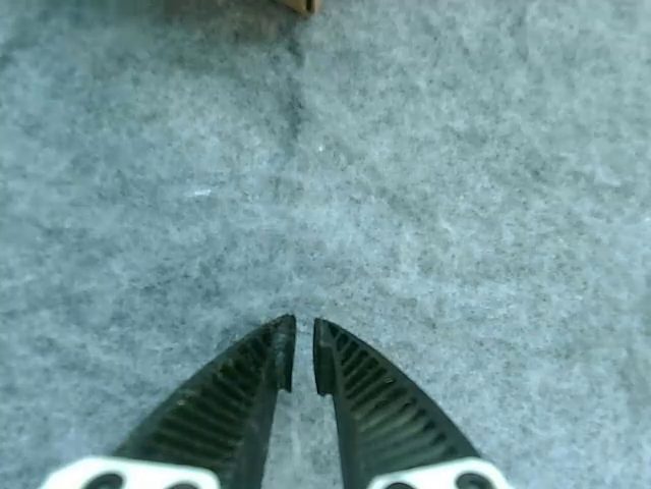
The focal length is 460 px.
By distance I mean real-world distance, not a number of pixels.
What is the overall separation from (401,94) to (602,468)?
0.128m

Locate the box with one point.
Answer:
(300,5)

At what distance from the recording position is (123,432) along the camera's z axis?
124 millimetres

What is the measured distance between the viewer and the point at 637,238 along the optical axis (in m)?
0.145

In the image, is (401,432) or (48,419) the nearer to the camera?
(401,432)

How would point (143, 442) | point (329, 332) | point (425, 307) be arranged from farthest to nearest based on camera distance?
point (425, 307) → point (329, 332) → point (143, 442)

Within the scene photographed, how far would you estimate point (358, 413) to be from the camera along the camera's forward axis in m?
0.091

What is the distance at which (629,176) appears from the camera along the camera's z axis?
0.486 feet

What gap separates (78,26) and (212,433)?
12.6cm

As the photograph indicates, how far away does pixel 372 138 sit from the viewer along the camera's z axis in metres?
0.141

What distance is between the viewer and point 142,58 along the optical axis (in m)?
0.139

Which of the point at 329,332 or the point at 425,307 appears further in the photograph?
the point at 425,307

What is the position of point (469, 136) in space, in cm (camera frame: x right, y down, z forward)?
(4.1, -3.4, 14.4)

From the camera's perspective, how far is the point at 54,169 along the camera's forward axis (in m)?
0.131

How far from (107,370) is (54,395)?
0.049ft

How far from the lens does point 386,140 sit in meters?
0.142

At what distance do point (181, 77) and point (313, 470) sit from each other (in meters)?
0.120

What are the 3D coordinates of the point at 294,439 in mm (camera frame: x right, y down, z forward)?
(-12, 54, 127)
